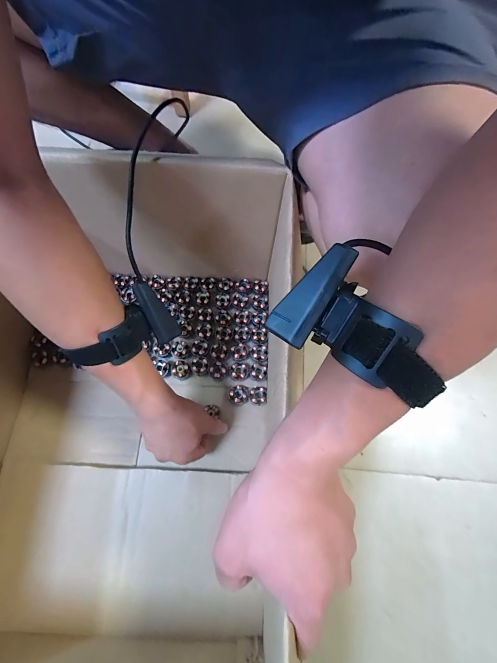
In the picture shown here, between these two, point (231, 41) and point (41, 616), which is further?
point (41, 616)

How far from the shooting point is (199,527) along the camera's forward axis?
16.29 inches

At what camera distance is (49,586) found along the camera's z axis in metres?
0.38

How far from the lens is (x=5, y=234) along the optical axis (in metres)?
0.22

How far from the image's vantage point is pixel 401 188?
218 millimetres

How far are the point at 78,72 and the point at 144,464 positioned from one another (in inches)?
20.37

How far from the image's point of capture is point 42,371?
48.1 cm

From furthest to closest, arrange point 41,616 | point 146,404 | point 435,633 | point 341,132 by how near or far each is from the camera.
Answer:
point 435,633 → point 41,616 → point 146,404 → point 341,132

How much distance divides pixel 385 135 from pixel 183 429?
0.34 metres

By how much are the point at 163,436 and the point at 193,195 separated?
31.6 centimetres

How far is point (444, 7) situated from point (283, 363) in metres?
0.43

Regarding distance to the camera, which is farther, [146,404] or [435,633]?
[435,633]

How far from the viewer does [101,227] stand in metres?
0.40

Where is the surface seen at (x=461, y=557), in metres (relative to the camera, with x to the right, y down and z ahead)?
(0.334, 0.355, 0.468)

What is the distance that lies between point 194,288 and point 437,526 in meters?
0.58

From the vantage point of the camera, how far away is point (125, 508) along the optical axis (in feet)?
1.35

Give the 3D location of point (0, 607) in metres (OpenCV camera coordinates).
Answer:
(-0.305, 0.339, 0.362)

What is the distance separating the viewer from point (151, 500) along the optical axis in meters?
0.42

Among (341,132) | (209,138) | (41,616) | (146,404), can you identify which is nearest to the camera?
(341,132)

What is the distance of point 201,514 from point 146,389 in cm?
22.9

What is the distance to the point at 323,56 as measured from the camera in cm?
27.2

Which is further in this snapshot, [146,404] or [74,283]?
[146,404]

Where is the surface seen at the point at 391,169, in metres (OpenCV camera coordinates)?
(0.105, -0.119, 0.223)
